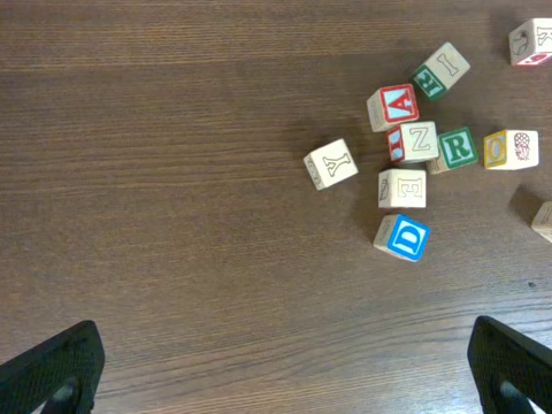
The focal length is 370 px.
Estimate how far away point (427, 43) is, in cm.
34.6
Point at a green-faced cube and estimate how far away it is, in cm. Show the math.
Location: (444, 68)
Endpoints: (429, 59), (452, 84)
Span in the image = √((452 − 429)² + (84 − 59)²) = 34 px
True span ≈ 2.9 cm
Distance from the camera = focal length × true span / span in the image = 370 × 2.9 / 34 = 31.6 cm
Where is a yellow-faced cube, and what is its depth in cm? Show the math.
Location: (511, 144)
Endpoints: (511, 130), (511, 169)
Span in the image = 169 − 130 = 39 px
True span ≈ 3.4 cm
Distance from the camera = focal length × true span / span in the image = 370 × 3.4 / 39 = 32.3 cm
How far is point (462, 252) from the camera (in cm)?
34.0
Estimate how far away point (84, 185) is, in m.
0.301
